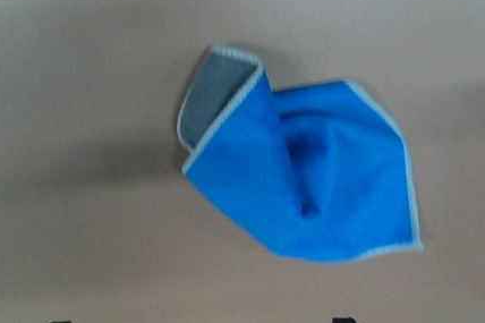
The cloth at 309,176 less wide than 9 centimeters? No.
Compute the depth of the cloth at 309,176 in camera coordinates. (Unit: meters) 0.319 meters.
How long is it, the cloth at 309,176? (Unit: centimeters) 21.1 centimeters.
